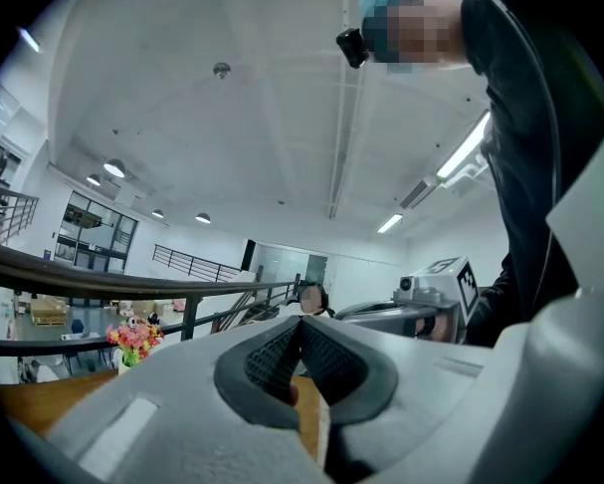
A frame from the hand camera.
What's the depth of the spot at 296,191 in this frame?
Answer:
The camera is 440 centimeters from the spot at 296,191.
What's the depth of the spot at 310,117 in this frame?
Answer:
Maybe 212 centimeters.
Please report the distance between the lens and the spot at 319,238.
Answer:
539 centimeters or so.
